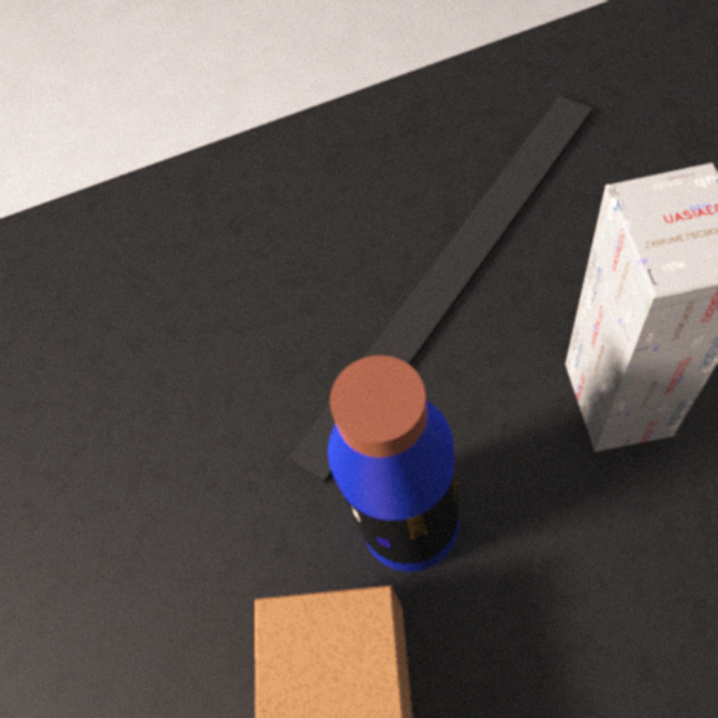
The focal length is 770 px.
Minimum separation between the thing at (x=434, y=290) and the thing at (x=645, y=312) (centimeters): 6.7 centimeters
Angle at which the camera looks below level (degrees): 61°
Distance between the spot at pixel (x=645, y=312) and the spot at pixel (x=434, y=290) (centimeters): 17.0 centimeters
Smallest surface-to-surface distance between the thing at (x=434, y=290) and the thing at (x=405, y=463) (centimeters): 2.3 centimeters
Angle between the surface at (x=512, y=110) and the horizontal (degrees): 0°
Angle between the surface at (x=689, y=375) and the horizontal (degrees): 90°
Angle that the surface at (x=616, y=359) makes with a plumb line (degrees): 0°
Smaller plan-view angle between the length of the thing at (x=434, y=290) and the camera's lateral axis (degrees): 55°
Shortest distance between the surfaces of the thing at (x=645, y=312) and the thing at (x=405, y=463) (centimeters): 7.2 centimeters
